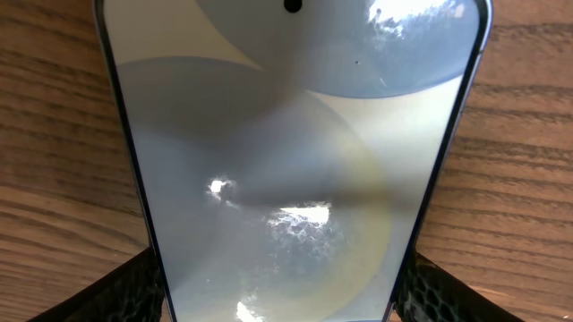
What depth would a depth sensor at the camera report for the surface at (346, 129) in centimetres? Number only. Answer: 6.6
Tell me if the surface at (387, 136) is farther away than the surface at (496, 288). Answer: nope
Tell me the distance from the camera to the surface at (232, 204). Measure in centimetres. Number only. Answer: 7.5
